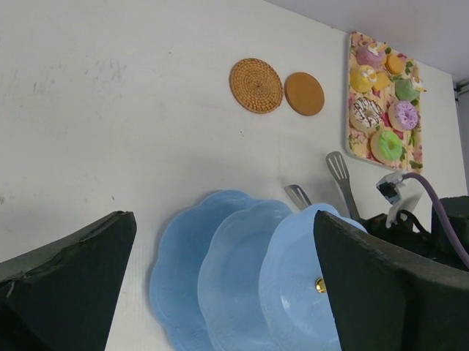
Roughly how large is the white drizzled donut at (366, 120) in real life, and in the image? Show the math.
Physical size ≈ 6.6 cm
Edges: (366, 98), (366, 131)
Size in pixels = 131 − 98 = 33 px
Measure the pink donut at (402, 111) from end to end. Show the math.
Physical size ≈ 6.6 cm
Edges: (398, 100), (408, 130)
Size in pixels = √((408 − 398)² + (130 − 100)²) = 32 px
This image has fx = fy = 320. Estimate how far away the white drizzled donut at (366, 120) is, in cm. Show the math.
Distance = focal length × physical size / size in pixels = 320 × 6.6 / 33 = 64.0 cm
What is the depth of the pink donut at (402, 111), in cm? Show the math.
Distance = focal length × physical size / size in pixels = 320 × 6.6 / 32 = 66.0 cm
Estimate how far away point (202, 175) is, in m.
0.49
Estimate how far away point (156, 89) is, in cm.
48.8
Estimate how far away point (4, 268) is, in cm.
8.1
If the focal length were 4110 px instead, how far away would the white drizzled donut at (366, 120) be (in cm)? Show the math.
Distance = focal length × physical size / size in pixels = 4110 × 6.6 / 33 = 822.0 cm
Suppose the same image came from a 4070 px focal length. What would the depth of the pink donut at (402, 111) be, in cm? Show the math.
Distance = focal length × physical size / size in pixels = 4070 × 6.6 / 32 = 839.4 cm
